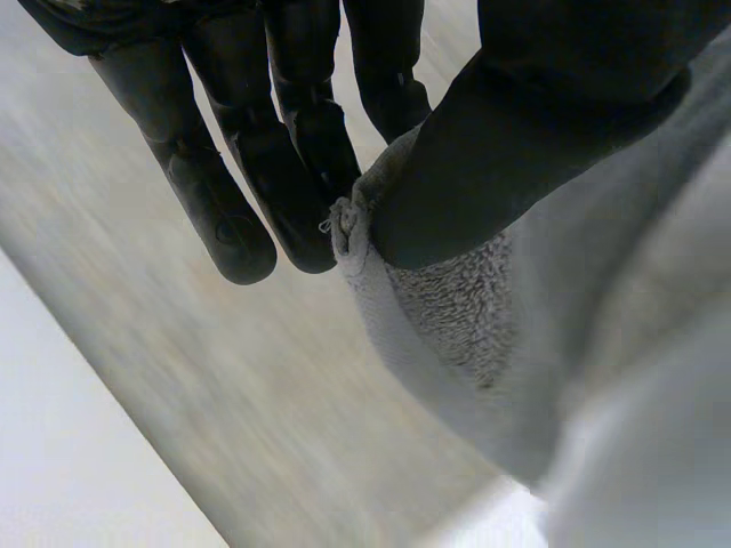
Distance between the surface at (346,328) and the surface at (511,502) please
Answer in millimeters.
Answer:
277 mm
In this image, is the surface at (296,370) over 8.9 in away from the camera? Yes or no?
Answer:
yes
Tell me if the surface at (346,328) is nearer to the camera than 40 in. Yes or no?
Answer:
yes
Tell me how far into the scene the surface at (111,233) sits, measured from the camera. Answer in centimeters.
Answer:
53.8 cm
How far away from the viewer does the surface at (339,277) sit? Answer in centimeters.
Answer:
55.1 cm
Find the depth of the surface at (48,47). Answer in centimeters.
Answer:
53.6 cm
